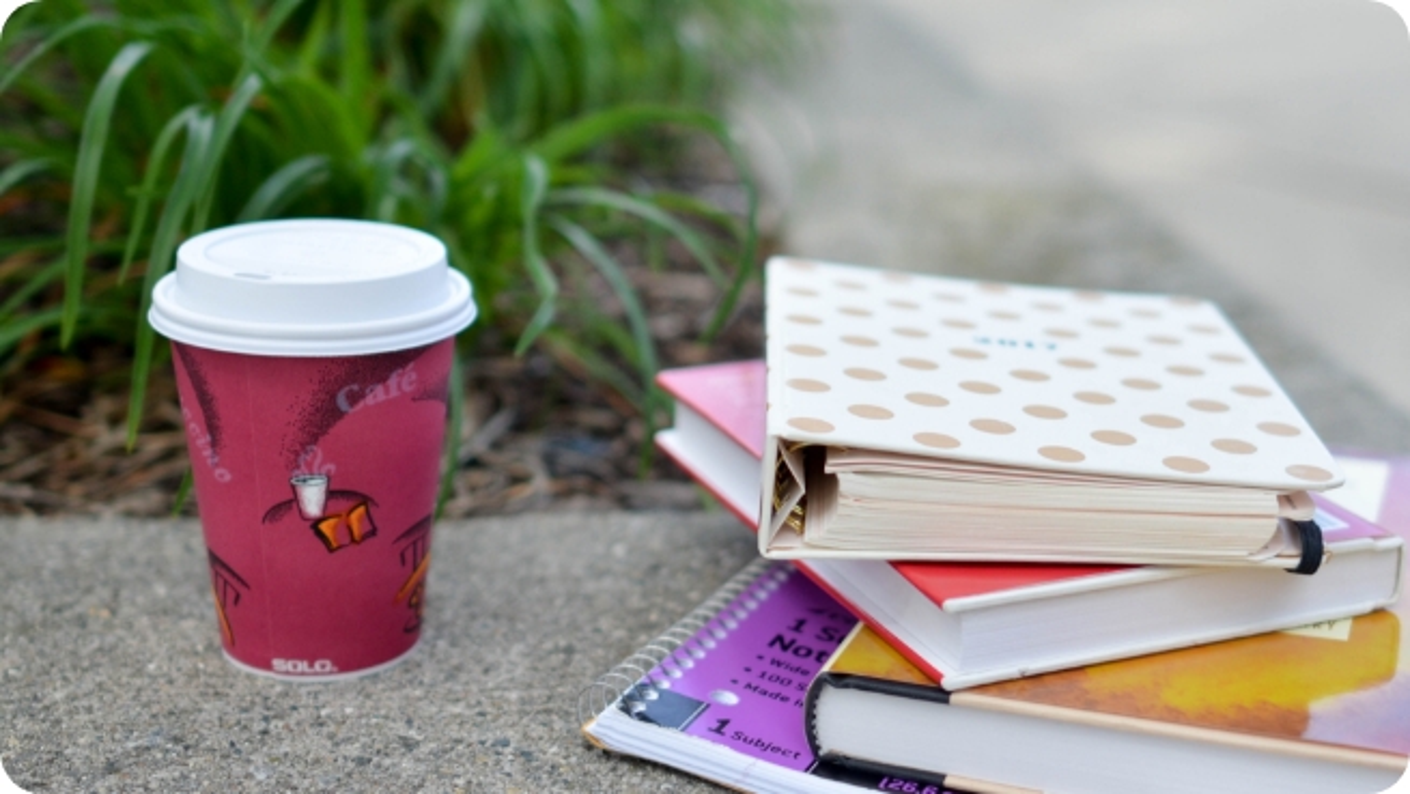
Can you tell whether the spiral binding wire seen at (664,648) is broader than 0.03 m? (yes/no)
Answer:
No.
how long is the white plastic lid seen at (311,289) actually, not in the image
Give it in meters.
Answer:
Somewhere around 0.087 m.
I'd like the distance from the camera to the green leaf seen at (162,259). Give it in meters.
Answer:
Around 0.620 m.
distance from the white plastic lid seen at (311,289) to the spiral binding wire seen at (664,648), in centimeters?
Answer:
I'd say 14.5 cm.
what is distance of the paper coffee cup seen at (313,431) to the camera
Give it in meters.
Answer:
It's roughly 0.550 m from the lens.
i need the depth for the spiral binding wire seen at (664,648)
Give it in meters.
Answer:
0.576 m.
